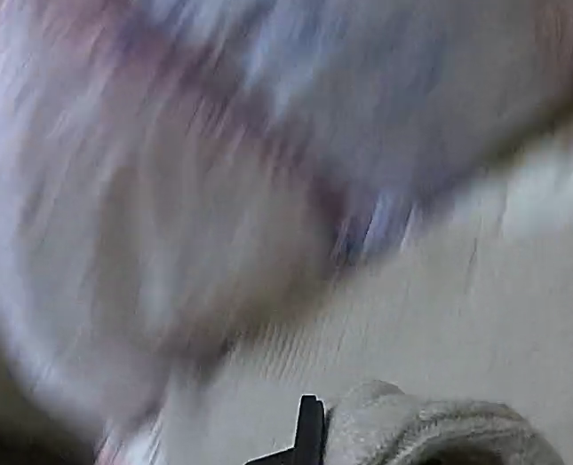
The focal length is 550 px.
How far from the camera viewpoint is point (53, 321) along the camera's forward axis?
0.51 meters

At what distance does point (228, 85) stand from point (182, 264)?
15.0cm

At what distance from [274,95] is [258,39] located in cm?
4.0

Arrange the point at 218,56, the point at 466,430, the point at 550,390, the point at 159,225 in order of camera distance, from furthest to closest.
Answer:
the point at 159,225
the point at 218,56
the point at 550,390
the point at 466,430

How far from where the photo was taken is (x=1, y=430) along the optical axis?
3.631ft

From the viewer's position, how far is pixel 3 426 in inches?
43.72

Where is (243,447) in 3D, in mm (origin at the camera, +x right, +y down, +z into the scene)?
(-35, 164, 397)

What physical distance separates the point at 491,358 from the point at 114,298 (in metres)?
0.34

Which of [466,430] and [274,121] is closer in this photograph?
[466,430]

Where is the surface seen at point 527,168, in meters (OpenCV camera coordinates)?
(0.134, -0.038, 0.286)

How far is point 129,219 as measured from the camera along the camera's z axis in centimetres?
40.8

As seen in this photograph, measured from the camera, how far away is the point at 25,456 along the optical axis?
111.0 centimetres

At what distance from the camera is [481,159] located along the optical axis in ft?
1.03

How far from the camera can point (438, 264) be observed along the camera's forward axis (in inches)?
12.31

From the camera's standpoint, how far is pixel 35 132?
386mm

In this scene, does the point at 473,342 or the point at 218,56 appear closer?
the point at 473,342

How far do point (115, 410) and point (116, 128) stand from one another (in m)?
0.38

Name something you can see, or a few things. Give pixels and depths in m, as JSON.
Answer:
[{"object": "sweater", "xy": [430, 435], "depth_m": 0.084}]
